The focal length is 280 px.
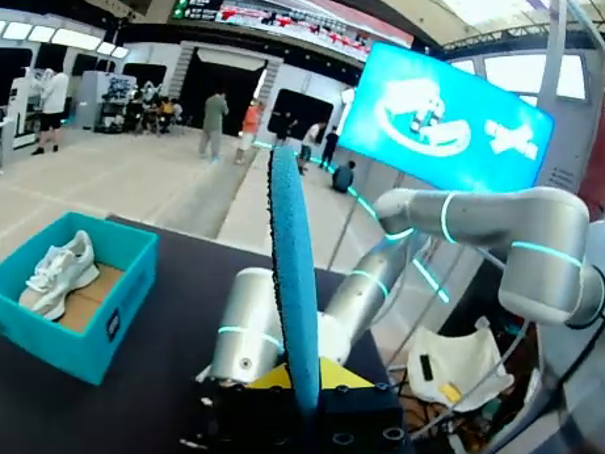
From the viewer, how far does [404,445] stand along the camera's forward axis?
55 millimetres

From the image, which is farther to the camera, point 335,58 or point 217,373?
point 335,58

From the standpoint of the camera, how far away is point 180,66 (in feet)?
19.75

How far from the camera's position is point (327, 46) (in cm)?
600.0

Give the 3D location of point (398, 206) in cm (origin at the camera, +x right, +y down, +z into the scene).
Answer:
(20.0, -4.5, 55.9)

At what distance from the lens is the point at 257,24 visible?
5683 mm

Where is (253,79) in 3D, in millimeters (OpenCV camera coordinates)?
(-1316, -3998, 6671)

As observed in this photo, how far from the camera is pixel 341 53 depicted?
6.25m

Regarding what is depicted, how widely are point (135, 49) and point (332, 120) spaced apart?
5932 millimetres

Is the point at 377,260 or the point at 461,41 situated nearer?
the point at 377,260

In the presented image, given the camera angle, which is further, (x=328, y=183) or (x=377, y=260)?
(x=328, y=183)

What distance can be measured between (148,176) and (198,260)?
3485mm

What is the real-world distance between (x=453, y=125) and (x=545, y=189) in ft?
3.56

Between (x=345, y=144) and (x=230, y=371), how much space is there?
1.33 m

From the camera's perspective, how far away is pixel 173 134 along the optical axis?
21.176ft

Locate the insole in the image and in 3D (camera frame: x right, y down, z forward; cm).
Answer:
[290, 260], at (-0.3, 0.9, 7.5)

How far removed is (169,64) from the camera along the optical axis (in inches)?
232.91

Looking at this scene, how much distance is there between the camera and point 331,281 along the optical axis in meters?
0.99
